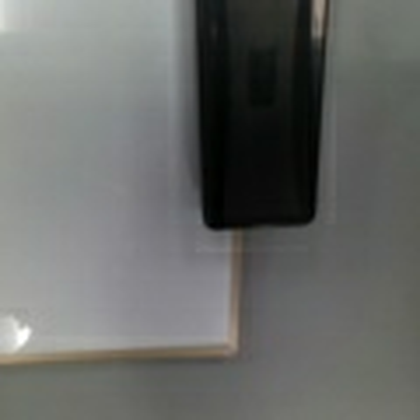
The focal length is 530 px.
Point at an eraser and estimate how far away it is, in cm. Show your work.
Location: (257, 113)
Edges: (201, 113), (320, 113)
Apparent size = 320 - 201 = 119 px
True size: about 4.7 cm
Depth = focal length * true size / apparent size = 530 * 4.7 / 119 = 20.9 cm
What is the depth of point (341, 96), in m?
0.25
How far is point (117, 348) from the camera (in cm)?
27.9
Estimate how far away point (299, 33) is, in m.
0.20
